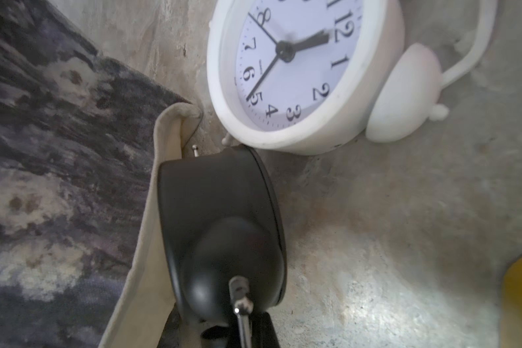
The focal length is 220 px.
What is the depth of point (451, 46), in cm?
8.9
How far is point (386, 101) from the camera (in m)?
0.09
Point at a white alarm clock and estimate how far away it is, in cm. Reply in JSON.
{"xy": [304, 51], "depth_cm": 10.0}
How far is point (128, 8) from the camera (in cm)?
24.5
